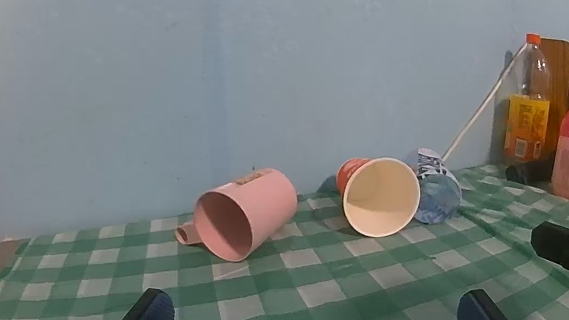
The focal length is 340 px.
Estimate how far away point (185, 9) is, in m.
0.344
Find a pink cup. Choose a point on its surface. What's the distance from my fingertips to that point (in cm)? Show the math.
Where the fingertips would meet: at (313, 278), depth ≈ 13.1 cm
Pink cup: at (249, 211), depth ≈ 30.5 cm
Ahead = object depth − fingertip depth = 30.5 − 13.1 = 17.4 cm
Right of the fingertips ≈ -5.8 cm
Down from the fingertips ≈ -1.5 cm
Straight-line distance = √(ahead² + right² + down²) = √(17.4² + (-5.8)² + (-1.5)²) = 18.4 cm
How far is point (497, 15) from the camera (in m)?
0.519
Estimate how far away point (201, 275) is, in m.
0.301
